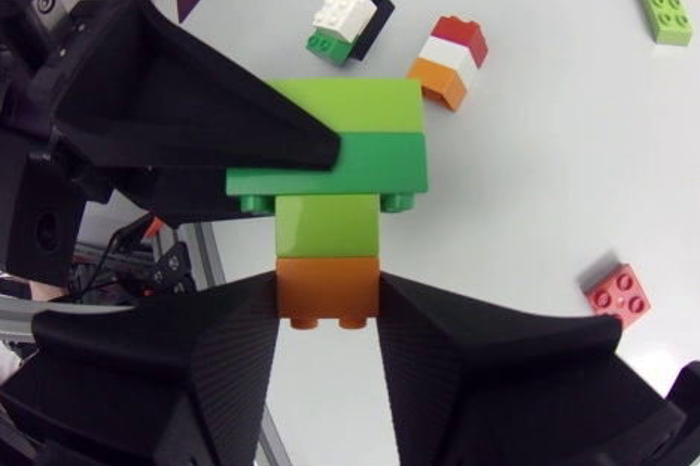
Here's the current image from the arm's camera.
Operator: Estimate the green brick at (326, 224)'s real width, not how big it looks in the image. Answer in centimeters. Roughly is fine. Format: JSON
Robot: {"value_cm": 2}
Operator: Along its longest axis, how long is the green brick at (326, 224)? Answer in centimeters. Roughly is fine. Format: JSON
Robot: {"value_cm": 3}
